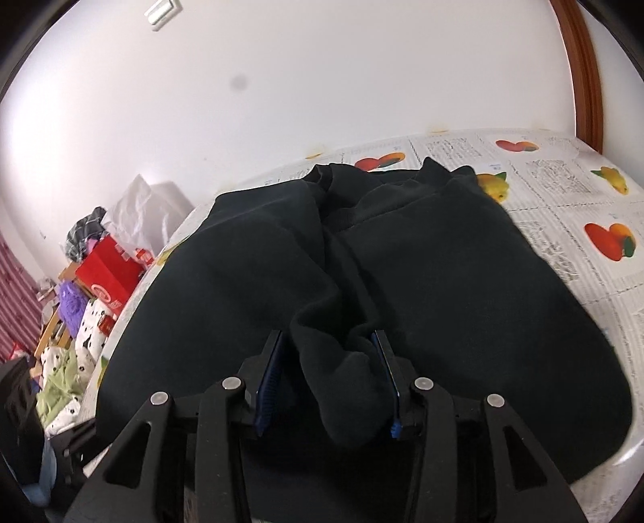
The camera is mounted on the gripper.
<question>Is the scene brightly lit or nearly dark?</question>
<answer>The scene is brightly lit, with the pale wall clearly visible.</answer>
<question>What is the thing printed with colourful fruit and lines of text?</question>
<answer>It is a patterned cover, like a tablecloth, spread over the surface.</answer>
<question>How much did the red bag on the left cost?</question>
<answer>The photo can't tell.</answer>
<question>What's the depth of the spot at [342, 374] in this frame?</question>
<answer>9.2 cm.</answer>
